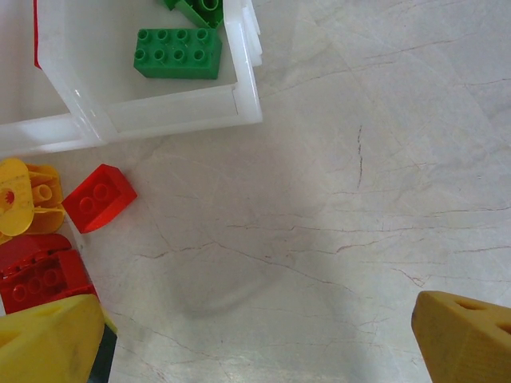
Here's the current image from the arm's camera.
The distance separating the green brick at (x=204, y=13) from the fingertips is 229 mm.
To reach the green lego at (x=168, y=53), the hand has to go left.
Along the tool axis, the green lego at (x=168, y=53) sits beyond the tool tip by 193 mm.
